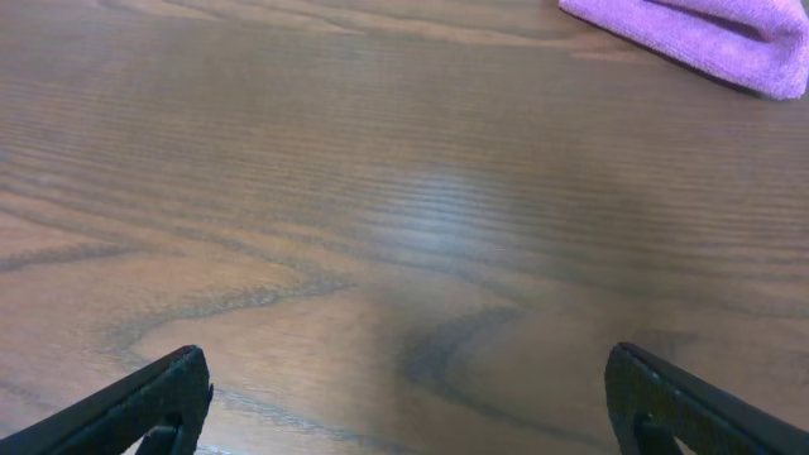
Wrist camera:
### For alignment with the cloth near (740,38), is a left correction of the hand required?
No

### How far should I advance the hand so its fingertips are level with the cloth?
0.192 m

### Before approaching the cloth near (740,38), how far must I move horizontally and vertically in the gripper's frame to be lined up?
0.198 m to the right / 0.072 m up

